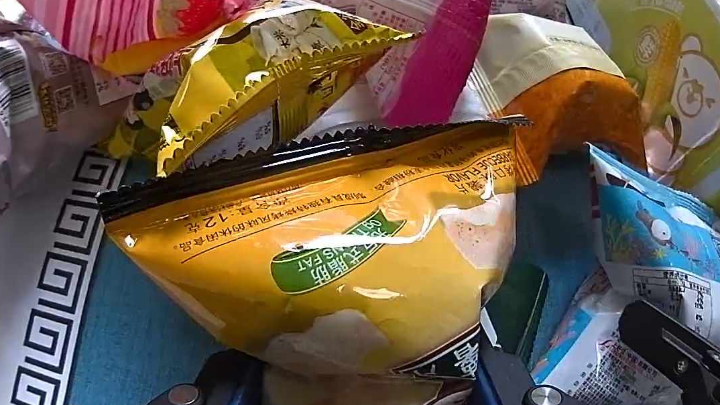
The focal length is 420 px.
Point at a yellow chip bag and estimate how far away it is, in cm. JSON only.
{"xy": [361, 252], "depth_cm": 7.7}
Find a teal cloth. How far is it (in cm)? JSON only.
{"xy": [137, 346], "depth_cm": 12.2}
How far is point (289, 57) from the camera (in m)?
0.095
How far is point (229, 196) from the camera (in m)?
0.078
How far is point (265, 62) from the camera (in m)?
0.093
